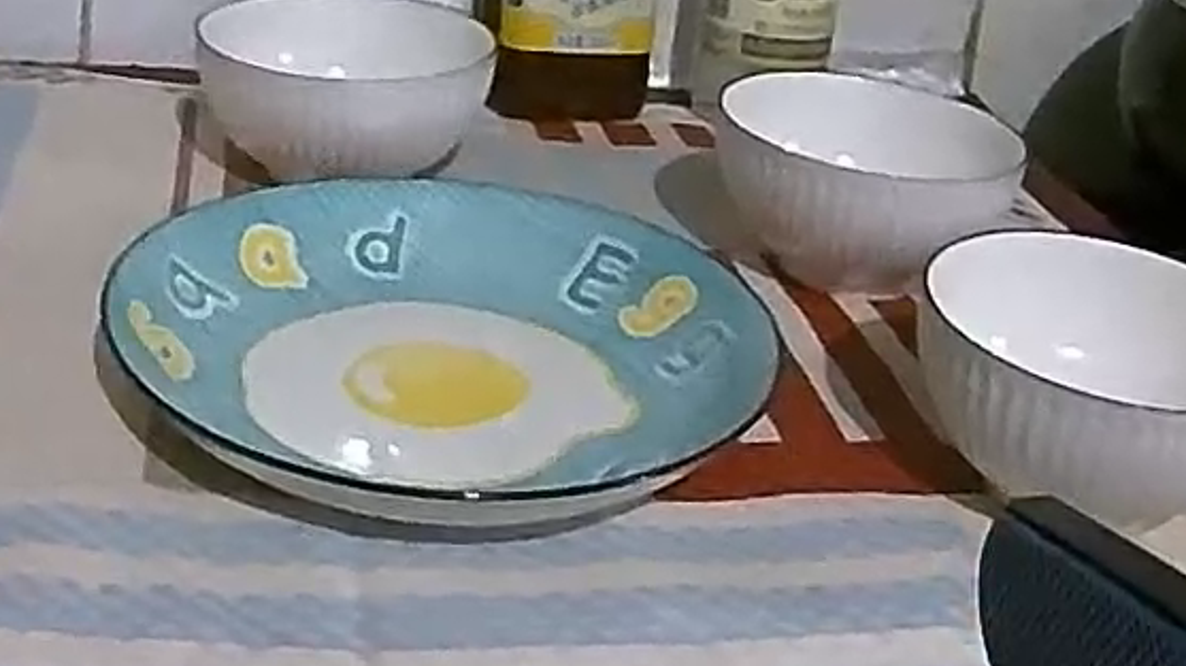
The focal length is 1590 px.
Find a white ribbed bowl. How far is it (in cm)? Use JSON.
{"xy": [314, 81], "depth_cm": 57.1}
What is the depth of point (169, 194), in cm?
60.7
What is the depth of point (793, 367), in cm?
51.7
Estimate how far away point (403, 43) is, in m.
0.67
